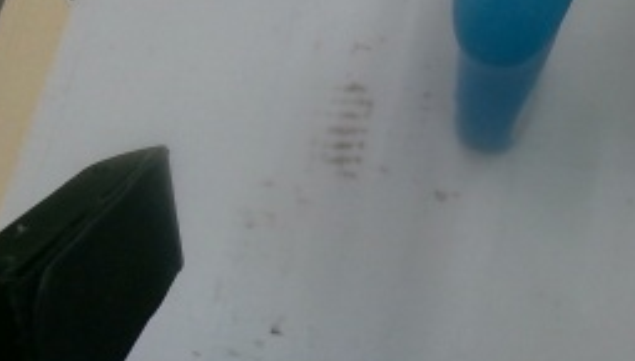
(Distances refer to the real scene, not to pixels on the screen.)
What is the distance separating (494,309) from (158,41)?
33.2 cm

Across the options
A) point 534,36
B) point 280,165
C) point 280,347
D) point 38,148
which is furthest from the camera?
point 38,148

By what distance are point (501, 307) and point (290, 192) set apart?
0.535 feet

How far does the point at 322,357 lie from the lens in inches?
14.15

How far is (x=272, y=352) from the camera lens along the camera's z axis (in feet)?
1.209

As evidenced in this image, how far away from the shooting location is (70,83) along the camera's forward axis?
46.2 cm

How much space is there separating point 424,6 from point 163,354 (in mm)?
313

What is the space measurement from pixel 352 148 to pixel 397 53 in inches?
3.13

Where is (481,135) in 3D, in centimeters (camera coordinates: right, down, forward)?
(11.2, -3.0, 35.7)

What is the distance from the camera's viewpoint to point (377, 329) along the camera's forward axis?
0.354 meters

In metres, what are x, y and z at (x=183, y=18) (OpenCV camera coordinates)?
(-0.110, -0.134, 0.449)

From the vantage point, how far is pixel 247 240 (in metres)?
0.391

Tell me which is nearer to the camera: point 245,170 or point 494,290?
point 494,290

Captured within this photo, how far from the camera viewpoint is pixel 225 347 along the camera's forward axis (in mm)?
378

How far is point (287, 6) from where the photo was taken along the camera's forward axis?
427 mm

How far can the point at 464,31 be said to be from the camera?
0.776 ft

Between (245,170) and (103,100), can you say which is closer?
(245,170)

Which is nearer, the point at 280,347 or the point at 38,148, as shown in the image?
the point at 280,347

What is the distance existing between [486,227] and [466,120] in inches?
2.85

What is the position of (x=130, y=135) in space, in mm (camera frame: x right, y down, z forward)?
(-144, -36, 436)

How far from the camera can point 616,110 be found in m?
0.346

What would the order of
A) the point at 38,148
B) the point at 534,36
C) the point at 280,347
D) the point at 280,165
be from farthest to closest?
the point at 38,148 → the point at 280,165 → the point at 280,347 → the point at 534,36

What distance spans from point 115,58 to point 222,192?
0.510 ft
